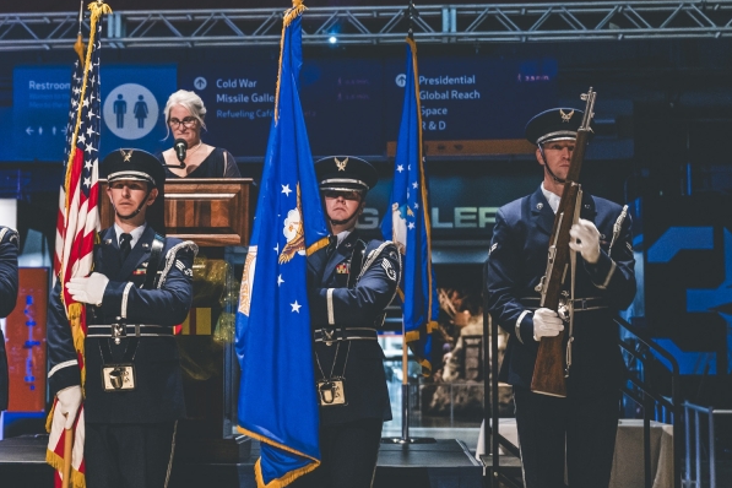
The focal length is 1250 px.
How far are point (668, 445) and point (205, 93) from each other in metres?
6.74

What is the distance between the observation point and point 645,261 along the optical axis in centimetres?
1438

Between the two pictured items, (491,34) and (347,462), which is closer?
(347,462)

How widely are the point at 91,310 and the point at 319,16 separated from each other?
7.78m

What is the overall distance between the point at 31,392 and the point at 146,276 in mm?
7299

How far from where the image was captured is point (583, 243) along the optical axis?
460 cm

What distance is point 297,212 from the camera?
480cm

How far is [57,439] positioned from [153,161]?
3.75 ft

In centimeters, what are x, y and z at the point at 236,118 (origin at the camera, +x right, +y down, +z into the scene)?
(-127, -123, 1208)

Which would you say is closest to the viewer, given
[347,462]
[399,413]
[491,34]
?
[347,462]

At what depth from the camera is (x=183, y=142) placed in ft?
18.8

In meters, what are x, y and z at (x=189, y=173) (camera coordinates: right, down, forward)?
(-0.82, -0.33, 5.73)

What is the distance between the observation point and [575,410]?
4731 millimetres

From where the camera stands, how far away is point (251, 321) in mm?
4774

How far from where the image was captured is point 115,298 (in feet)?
15.3

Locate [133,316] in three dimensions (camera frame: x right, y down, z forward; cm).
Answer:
(-88, 28, 468)

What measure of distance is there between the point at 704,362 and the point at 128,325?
1073cm

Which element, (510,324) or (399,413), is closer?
(510,324)

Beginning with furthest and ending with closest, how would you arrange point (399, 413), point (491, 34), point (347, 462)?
point (399, 413) → point (491, 34) → point (347, 462)

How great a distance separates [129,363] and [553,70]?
778 centimetres

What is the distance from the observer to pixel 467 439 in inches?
466

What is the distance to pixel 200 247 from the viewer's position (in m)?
5.46

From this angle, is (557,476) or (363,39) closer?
(557,476)
